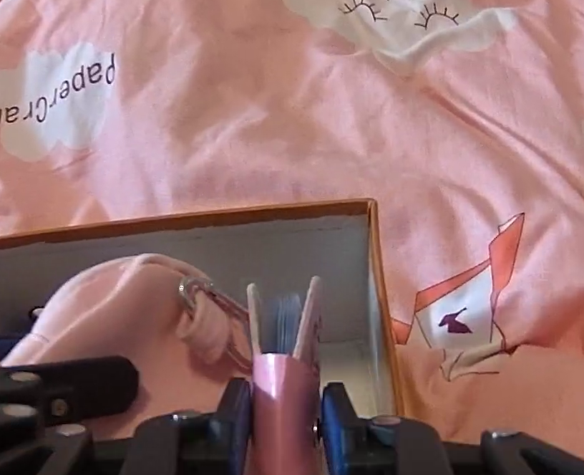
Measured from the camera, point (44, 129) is 0.434 m away.
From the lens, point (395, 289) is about 0.313 m away.
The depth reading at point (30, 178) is 0.411 m.
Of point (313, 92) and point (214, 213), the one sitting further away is point (313, 92).
